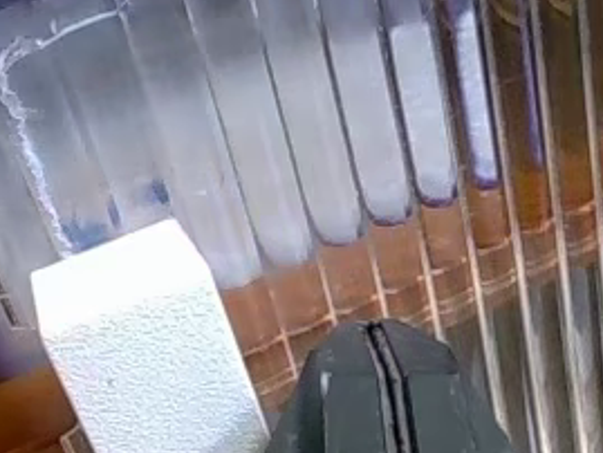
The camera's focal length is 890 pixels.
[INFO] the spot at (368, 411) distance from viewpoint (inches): 3.4
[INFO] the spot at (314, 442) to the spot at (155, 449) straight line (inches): 0.9
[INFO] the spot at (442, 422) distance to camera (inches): 3.3
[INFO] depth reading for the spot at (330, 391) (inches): 3.6
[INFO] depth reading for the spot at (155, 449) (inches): 3.9
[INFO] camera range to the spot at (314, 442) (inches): 3.3
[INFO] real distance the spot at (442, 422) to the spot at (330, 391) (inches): 0.5
